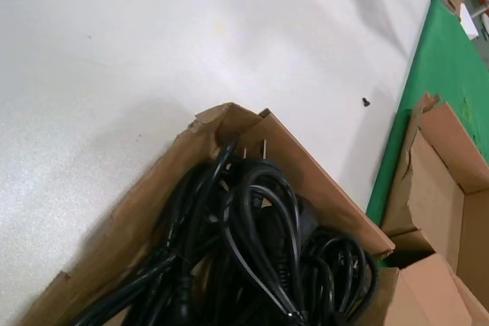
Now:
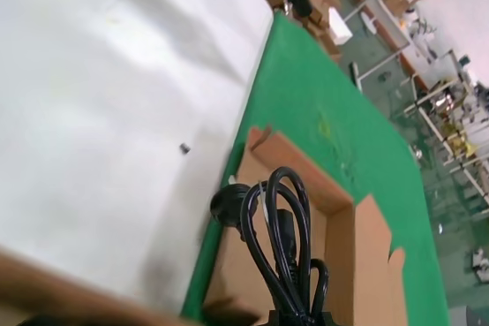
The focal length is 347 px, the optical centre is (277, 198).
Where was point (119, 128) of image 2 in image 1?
[323, 73]
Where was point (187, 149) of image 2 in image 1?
[367, 103]
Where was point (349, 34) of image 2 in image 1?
[476, 33]
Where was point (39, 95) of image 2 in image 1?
[277, 33]
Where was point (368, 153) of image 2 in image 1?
out of view
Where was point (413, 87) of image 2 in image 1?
out of view
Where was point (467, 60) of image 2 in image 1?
out of view
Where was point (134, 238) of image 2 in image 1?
[331, 165]
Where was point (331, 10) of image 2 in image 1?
[462, 5]
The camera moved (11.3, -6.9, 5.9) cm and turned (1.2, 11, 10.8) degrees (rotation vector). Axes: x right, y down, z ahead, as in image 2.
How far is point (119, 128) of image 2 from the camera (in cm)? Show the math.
Match in image 1: (323, 73)
Lens distortion: small
Corrected for the turn = (323, 73) rotated by (-1.2, -11, -10.8) degrees = (233, 81)
Parallax in x = 233 − 119 = 114 px
Pixels from centre = 233 − 277 = -44 px
Depth = (focal length × move right − pixels from centre × move ahead) ÷ parallax = (347 × 11.3 − (-44) × 5.9) ÷ 114 = (3921.1 − (-259.6)) ÷ 114 = 4180.7 ÷ 114 = 36.7 cm
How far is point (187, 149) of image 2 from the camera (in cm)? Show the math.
Match in image 1: (367, 103)
Lens distortion: small
Corrected for the turn = (367, 103) rotated by (-1.2, -11, -10.8) degrees = (281, 105)
Parallax in x = 281 − 187 = 94 px
Pixels from centre = 281 − 277 = 4 px
Depth = (focal length × move right − pixels from centre × move ahead) ÷ parallax = (347 × 11.3 − 4 × 5.9) ÷ 94 = (3921.1 − 23.6) ÷ 94 = 3897.5 ÷ 94 = 41.5 cm
